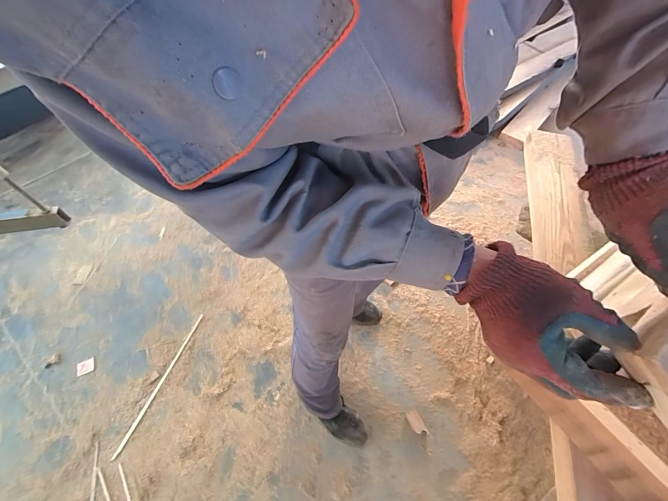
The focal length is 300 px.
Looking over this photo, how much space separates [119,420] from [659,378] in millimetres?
1454

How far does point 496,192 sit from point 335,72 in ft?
5.716

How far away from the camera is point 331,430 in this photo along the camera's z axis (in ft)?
3.370

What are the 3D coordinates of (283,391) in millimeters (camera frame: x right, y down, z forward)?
(-191, 531, 1128)

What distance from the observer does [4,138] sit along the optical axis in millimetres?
1789

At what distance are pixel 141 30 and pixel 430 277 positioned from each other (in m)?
0.263

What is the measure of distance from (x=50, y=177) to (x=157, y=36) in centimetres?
223.1

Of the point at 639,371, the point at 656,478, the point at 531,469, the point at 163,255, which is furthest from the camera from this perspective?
the point at 163,255

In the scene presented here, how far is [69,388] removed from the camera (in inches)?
45.95

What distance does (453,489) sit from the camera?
0.966 m

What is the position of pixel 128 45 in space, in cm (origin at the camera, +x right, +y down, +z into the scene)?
(-8.4, -8.4, 12.3)

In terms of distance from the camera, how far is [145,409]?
111.3 centimetres

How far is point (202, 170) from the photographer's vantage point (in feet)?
0.547

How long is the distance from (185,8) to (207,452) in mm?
1258

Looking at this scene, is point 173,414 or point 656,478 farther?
point 173,414

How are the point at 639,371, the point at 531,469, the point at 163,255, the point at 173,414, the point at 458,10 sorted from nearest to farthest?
the point at 458,10 → the point at 639,371 → the point at 531,469 → the point at 173,414 → the point at 163,255

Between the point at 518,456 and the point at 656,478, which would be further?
the point at 518,456

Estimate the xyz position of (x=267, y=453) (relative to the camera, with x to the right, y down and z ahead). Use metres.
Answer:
(-0.227, 0.699, 1.029)

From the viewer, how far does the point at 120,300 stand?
1.350 m

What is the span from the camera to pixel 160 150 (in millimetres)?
162

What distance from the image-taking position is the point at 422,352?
1185 mm

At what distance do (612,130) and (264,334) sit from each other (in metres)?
1.206
